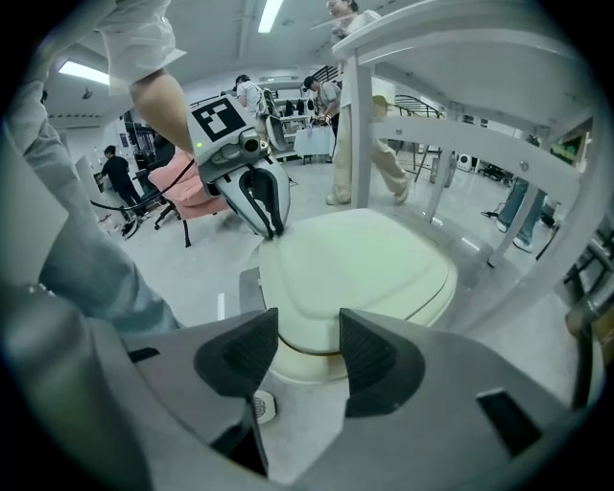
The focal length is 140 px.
Input: distance from the lid near (360, 264) to pixel (240, 153)? (in cm)
Output: 20.1 centimetres
Input: Which lies at the greater depth: pixel (215, 236) or the lid near (360, 264)?
Output: pixel (215, 236)
Input: Can you see whether pixel (186, 292) or pixel (305, 187) is farther from the camera?
Output: pixel (305, 187)
Input: Which is more close to camera, pixel (240, 153) or pixel (401, 255)?
Output: pixel (401, 255)
Input: Along the viewing direction, how far away is pixel (314, 187)? (in cm)
Output: 162.0 centimetres
Input: From the camera, how far is pixel (422, 177)? (in cm)
Output: 165.7 centimetres
